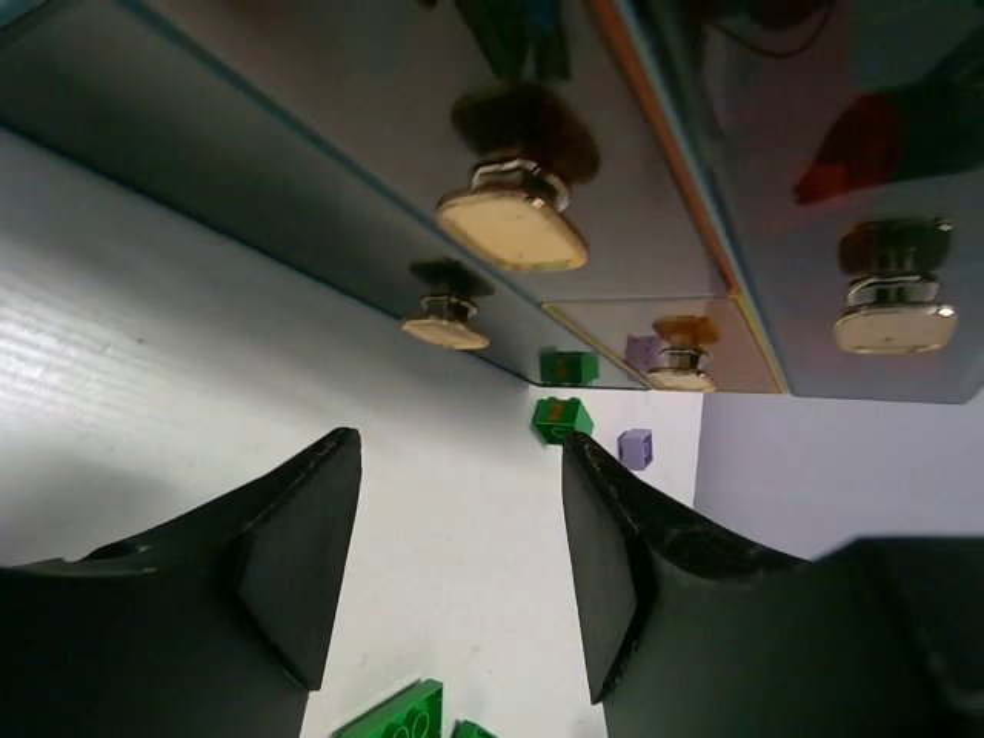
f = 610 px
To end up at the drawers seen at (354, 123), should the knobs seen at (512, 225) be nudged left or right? left
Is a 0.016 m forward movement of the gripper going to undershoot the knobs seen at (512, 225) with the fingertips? yes
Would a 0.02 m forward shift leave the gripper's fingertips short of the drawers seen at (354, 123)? yes
